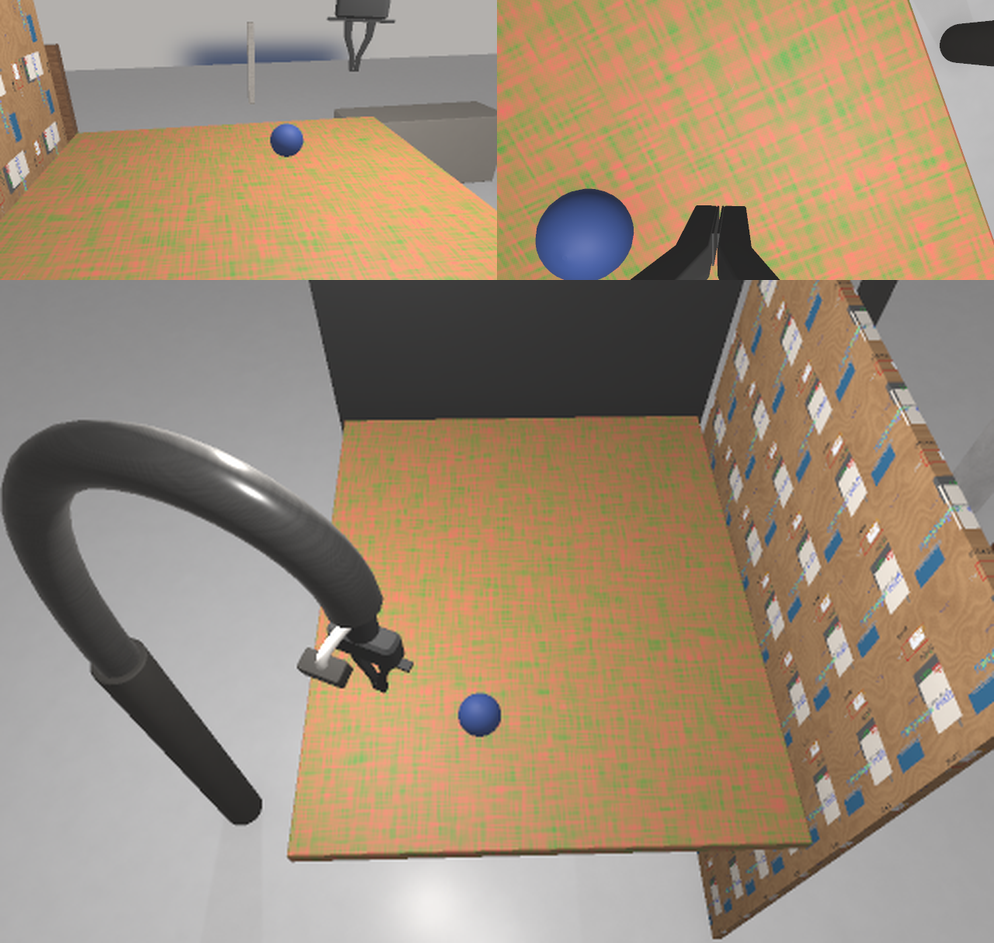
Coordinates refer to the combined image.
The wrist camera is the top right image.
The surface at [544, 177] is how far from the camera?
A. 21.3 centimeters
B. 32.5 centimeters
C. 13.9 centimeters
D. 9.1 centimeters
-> B
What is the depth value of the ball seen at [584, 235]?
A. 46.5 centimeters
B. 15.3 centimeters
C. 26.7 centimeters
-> C
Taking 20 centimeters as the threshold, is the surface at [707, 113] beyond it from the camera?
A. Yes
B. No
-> A
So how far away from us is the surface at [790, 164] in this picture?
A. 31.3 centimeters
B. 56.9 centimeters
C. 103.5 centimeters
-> A
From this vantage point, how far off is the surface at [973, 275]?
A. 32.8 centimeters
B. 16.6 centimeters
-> A
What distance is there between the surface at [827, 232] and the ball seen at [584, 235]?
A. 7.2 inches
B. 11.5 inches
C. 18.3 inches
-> A
